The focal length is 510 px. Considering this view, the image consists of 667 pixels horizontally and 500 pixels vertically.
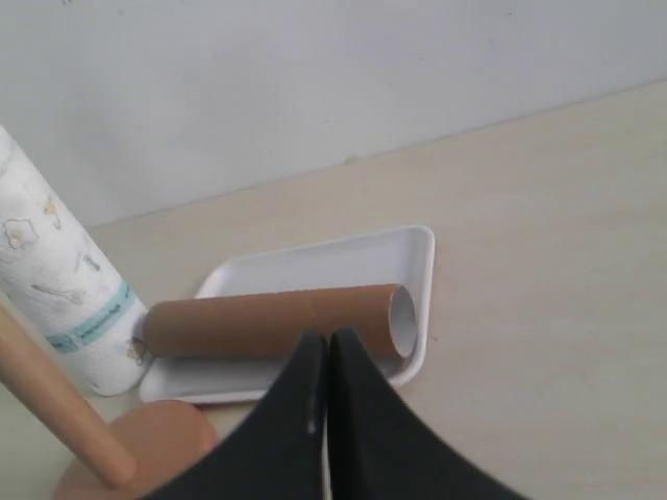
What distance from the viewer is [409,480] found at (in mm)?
63

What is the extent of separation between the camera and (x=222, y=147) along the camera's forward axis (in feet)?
2.521

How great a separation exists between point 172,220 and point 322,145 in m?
0.283

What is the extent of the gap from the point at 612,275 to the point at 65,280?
43.7 centimetres

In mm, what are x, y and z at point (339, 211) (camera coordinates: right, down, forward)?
(9, -20, 627)

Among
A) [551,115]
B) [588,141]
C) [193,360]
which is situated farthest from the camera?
[551,115]

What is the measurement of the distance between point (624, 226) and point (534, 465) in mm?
222

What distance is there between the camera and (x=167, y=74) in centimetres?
71.8

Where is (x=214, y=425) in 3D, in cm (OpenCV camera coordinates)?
(-9.3, 15.6, 41.0)

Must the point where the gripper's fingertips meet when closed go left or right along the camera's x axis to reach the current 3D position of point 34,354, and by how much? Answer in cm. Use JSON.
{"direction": "left", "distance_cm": 18.0}

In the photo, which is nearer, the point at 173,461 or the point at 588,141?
the point at 173,461

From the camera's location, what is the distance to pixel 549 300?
381mm

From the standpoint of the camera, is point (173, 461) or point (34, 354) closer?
point (34, 354)

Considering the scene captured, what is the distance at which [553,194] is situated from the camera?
488 mm

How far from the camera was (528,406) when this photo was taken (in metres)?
0.317

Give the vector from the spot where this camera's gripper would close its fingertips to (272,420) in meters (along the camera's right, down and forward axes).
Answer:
(-0.008, -0.003, -0.042)

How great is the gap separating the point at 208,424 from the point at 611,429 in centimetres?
27.5

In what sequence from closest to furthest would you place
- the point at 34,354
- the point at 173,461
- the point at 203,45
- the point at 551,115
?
1. the point at 34,354
2. the point at 173,461
3. the point at 551,115
4. the point at 203,45

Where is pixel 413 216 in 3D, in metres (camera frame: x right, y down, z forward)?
(0.088, -0.013, 0.554)

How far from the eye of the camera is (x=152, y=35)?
2.262 feet

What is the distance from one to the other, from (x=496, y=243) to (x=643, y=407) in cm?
19.3

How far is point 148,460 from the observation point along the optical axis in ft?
1.236

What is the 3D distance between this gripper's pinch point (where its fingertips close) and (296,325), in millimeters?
274

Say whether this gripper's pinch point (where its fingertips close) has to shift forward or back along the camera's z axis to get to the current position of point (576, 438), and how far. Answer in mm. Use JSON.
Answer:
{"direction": "forward", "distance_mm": 170}

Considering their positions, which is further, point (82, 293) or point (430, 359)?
point (82, 293)

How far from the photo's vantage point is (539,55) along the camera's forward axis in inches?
23.51

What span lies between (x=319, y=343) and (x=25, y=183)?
40.6cm
